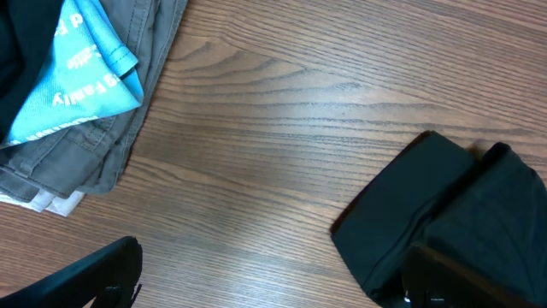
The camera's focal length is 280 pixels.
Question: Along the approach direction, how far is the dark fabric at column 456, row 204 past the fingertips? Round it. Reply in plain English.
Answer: Moving straight along its axis, the tool tip reaches the level of the dark fabric at column 456, row 204 after 15 cm.

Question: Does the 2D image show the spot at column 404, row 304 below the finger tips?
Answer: Yep.

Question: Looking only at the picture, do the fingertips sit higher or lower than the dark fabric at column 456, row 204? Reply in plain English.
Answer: The fingertips are lower in the picture.

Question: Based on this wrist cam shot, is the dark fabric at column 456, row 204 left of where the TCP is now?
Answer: nope

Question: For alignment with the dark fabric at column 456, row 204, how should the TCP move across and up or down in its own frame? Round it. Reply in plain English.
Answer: The sideways and vertical offset from the gripper's axis to the dark fabric at column 456, row 204 is 18 cm right and 9 cm down.

